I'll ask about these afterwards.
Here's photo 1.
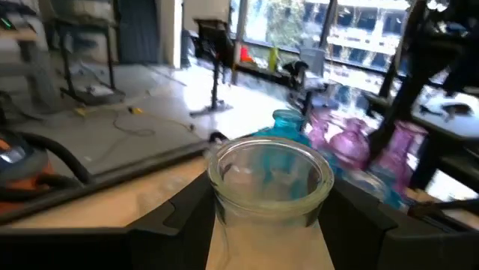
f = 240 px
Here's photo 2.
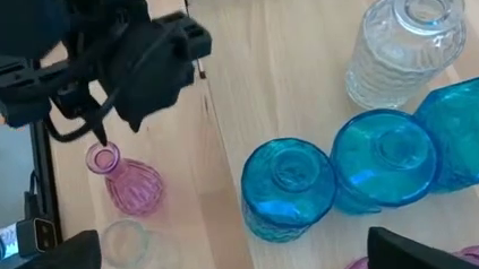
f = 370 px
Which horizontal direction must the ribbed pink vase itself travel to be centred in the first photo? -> left
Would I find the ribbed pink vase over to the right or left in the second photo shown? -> left
